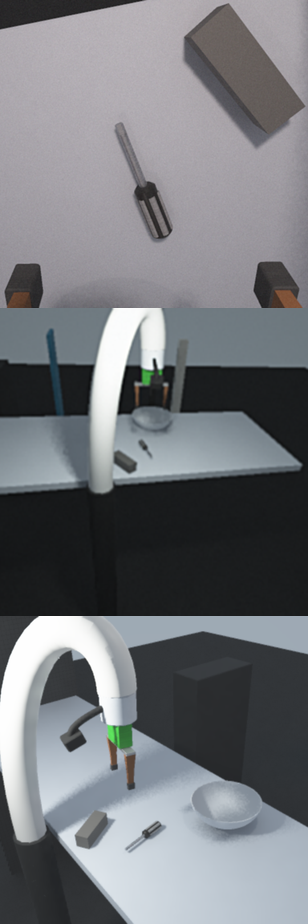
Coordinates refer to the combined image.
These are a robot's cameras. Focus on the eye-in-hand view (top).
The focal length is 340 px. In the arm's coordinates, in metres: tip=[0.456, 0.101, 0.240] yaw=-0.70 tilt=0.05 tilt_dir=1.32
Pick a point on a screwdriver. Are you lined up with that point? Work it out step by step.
Screwdriver: pixel (146, 193)
Going straight down, the gripper lands at: (137, 136)
Error right in the image ≈ 0.009 m
Error up in the image ≈ -0.048 m
Image right, in the arm's axes = (cos(yaw), sin(yaw)) = (cos(-0.70), sin(-0.70)) = (0.765, -0.644)
Image up, in the arm's axes = (-sin(yaw), cos(yaw)) = (0.644, 0.765)
Move = error right * image right + error up * image up = 0.009 * (0.765, -0.644) + (-0.048) * (0.644, 0.765) = (-0.024, -0.043) m
Goal = tip + move = (0.456, 0.101) + (-0.024, -0.043) = (0.432, 0.058) m
Length of the move = sqrt((-0.024)^2 + (-0.043)^2) = 0.049 m
Lined up (within 0.02 m)? 0.049 >= 0.02, so no
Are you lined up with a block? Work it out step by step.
Block: pixel (243, 69)
Going straight down, the gripper lands at: (137, 136)
Error right in the image ≈ 0.082 m
Error up in the image ≈ 0.065 m
Image right, in the arm's axes = (cos(yaw), sin(yaw)) = (cos(-0.70), sin(-0.70)) = (0.765, -0.644)
Image up, in the arm's axes = (-sin(yaw), cos(yaw)) = (0.644, 0.765)
Move = error right * image right + error up * image up = 0.082 * (0.765, -0.644) + 0.065 * (0.644, 0.765) = (0.105, -0.003) m
Goal = tip + move = (0.456, 0.101) + (0.105, -0.003) = (0.561, 0.098) m
Length of the move = sqrt(0.105^2 + (-0.003)^2) = 0.105 m
Lined up (within 0.02 m)? 0.105 >= 0.02, so no
